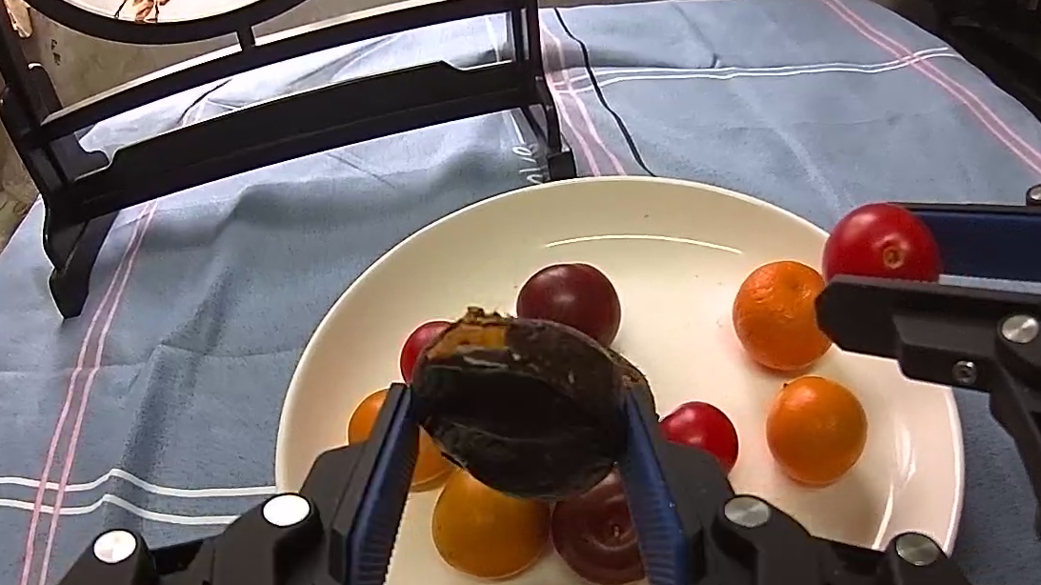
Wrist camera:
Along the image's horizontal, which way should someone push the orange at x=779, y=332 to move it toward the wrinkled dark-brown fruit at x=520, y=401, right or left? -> Left.
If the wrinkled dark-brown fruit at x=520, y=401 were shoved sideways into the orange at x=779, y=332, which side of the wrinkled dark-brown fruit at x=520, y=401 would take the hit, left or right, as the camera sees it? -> Right.
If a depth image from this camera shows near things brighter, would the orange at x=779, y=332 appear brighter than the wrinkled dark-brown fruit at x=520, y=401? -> No.
